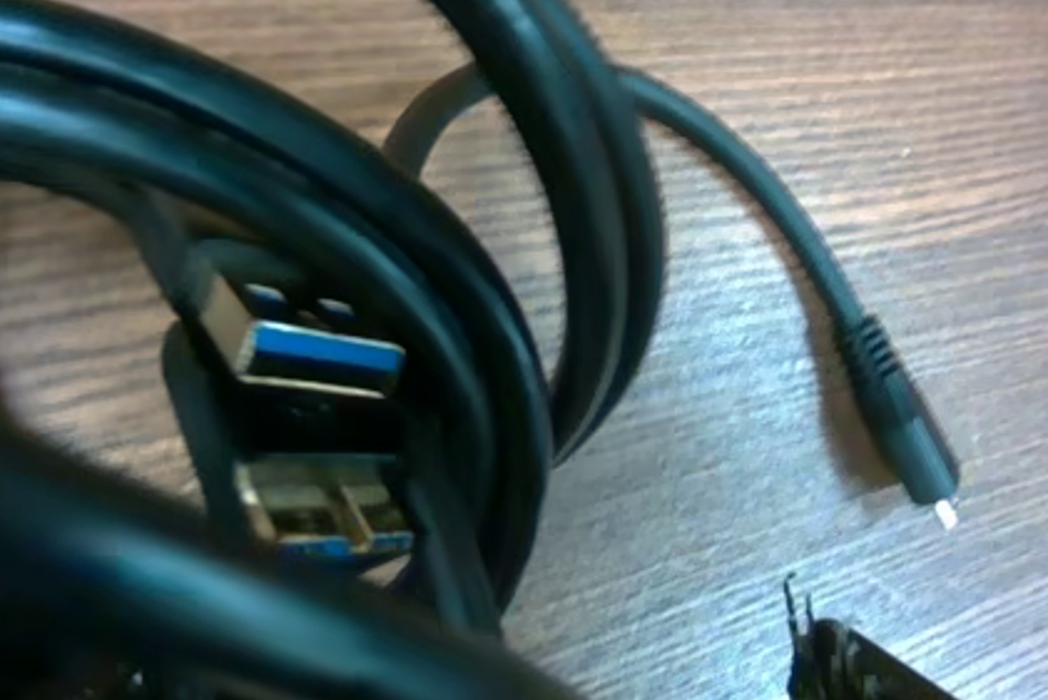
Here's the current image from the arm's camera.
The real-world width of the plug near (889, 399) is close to 1.2 cm.
